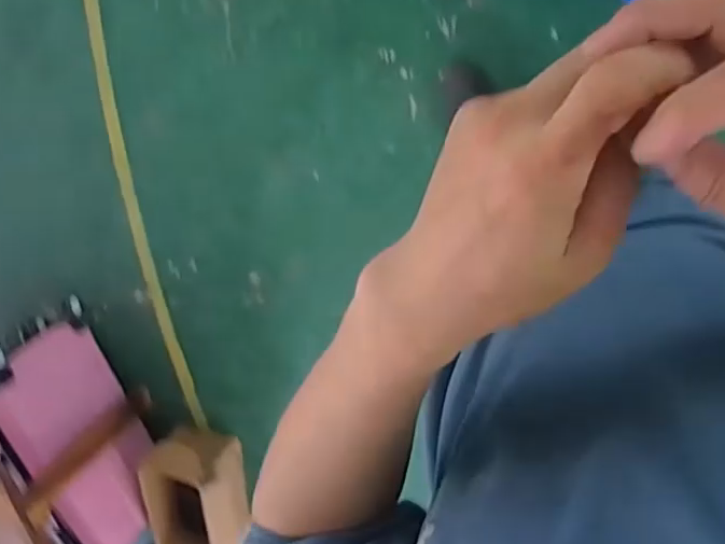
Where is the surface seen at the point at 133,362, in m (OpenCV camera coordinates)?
(-0.724, 0.291, 1.995)

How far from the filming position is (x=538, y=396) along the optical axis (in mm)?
344

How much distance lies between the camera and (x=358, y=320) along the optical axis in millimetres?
301

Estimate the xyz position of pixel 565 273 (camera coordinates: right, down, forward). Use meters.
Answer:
(0.073, 0.001, 0.235)

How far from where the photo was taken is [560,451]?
0.289m

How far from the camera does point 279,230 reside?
1.675m

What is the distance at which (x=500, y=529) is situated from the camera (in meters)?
0.264

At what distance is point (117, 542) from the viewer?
5.660 feet

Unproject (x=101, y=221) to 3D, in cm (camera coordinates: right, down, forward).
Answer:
(-78.3, -13.0, 187.3)

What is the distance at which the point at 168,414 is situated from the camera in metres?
2.008

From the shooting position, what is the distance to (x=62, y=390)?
2070 mm

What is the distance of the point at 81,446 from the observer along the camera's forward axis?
5.704 ft
